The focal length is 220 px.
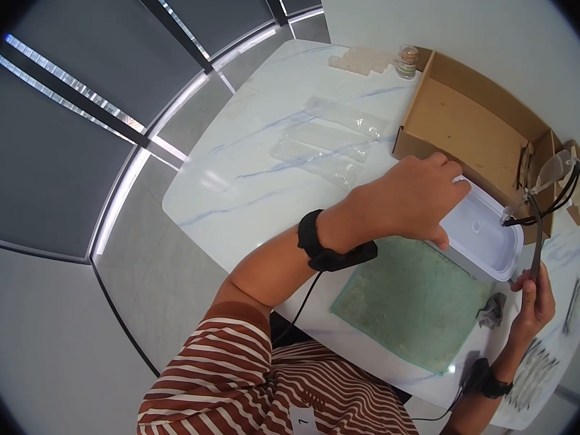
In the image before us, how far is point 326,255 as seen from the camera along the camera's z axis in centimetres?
22.9

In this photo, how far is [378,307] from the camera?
1.000 feet

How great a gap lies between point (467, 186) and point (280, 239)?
25.7 centimetres

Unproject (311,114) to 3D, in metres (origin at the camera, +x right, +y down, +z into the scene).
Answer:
(0.042, -0.209, 0.415)

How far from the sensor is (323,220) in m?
0.225

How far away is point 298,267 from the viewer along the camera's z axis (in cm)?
27.9

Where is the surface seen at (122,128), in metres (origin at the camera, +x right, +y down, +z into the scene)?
(-1.503, -0.804, 1.451)

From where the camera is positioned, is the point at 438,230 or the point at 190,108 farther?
the point at 190,108

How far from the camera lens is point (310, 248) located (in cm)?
23.1

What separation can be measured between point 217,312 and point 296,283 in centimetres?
11.1

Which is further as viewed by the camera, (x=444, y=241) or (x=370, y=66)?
(x=370, y=66)

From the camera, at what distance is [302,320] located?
33.5cm

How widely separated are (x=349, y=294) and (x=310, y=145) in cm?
27.1

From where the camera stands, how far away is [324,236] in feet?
0.722

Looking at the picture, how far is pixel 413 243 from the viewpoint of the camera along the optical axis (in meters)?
0.311

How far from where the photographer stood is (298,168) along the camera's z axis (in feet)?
1.294

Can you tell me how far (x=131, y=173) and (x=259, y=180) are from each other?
7.051 ft

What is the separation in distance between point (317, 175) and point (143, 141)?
6.889 feet

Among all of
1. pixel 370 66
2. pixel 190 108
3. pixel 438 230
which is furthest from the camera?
pixel 190 108

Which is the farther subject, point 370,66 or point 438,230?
point 370,66

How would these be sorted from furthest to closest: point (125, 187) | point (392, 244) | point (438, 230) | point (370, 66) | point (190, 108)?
point (125, 187) > point (190, 108) > point (370, 66) > point (392, 244) > point (438, 230)

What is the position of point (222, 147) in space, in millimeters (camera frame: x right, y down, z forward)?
(-152, -158, 464)

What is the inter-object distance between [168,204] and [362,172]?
17.12 inches
